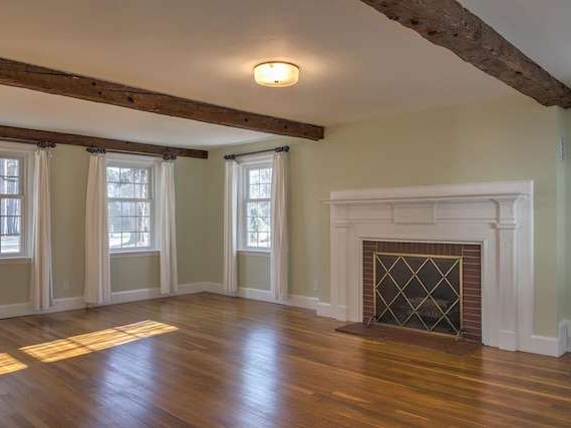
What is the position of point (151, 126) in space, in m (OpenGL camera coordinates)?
(-1.64, 1.07, -5.88)

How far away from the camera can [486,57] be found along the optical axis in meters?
2.86

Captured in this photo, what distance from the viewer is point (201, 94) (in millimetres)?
4362

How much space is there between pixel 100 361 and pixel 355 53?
3.26 meters

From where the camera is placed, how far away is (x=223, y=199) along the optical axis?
7.71 metres

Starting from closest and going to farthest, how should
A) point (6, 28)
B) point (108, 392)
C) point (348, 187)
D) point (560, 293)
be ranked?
point (6, 28), point (108, 392), point (560, 293), point (348, 187)

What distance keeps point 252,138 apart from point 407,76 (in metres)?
3.39

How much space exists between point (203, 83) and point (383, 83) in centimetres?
151

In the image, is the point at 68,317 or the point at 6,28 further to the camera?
the point at 68,317

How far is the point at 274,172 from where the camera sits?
6.54 m

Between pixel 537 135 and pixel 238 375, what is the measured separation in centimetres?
332

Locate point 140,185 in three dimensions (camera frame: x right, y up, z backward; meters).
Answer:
(-2.22, 0.43, -7.42)

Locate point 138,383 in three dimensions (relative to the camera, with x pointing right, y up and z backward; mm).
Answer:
(-1090, -1263, -3595)

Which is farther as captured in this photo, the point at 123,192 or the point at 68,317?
the point at 123,192

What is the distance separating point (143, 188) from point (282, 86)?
4.26 m

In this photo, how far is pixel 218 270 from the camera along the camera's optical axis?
782cm

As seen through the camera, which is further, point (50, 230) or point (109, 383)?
point (50, 230)

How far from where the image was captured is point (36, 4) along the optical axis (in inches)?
99.4

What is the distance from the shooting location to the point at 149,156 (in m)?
7.34

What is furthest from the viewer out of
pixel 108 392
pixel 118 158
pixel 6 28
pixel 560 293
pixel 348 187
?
pixel 118 158

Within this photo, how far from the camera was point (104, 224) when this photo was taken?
6.64 meters

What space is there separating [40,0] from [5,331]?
4.08 m

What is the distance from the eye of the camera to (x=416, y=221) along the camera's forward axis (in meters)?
4.95
